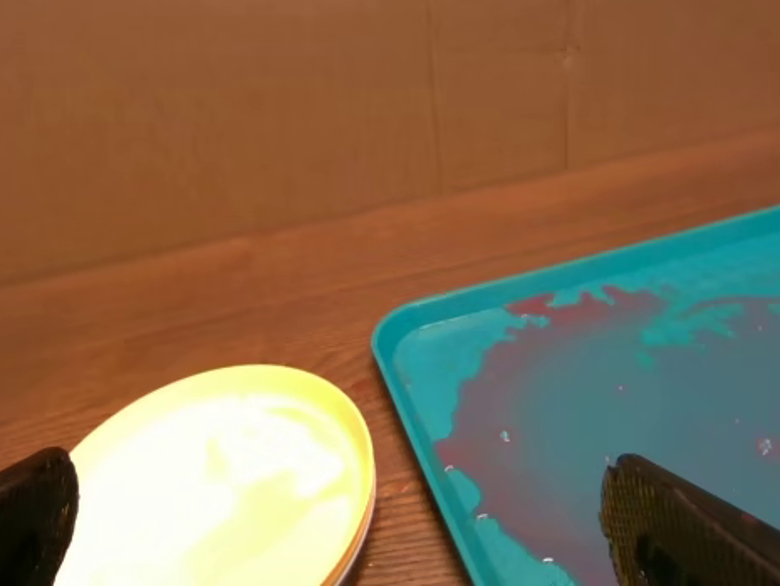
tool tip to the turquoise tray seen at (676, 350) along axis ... 21.5 centimeters
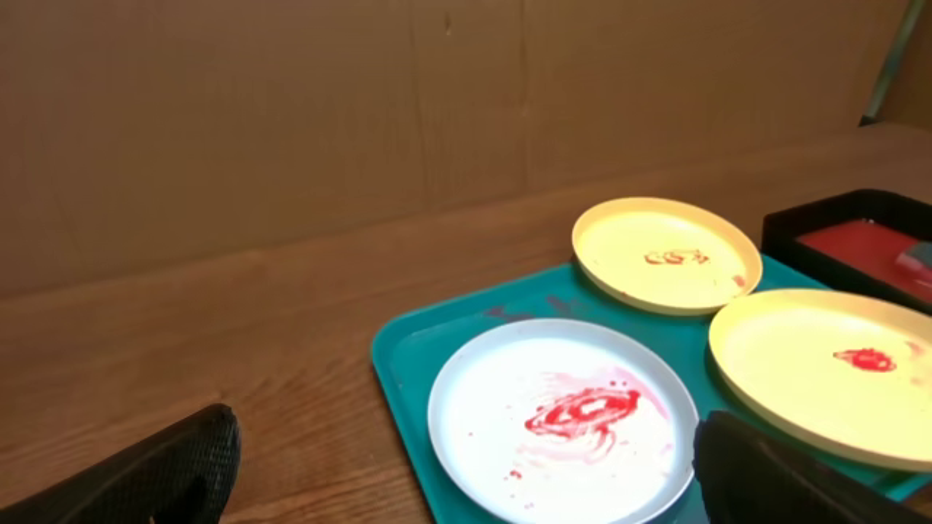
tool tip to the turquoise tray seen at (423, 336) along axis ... 29.1 centimeters
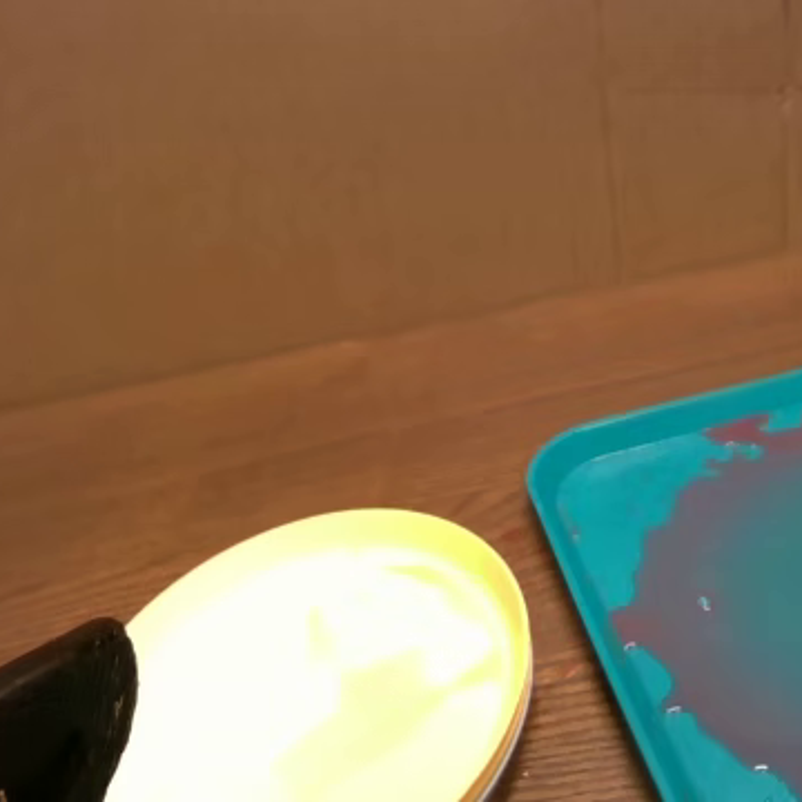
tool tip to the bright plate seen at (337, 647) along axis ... 16.6 centimeters
